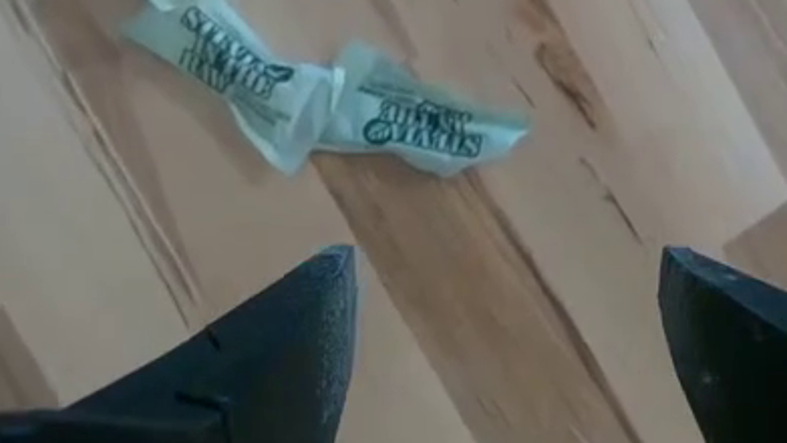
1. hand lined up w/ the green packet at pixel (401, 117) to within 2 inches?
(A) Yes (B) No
(A)
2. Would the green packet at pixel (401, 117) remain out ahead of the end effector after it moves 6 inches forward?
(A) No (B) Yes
(A)
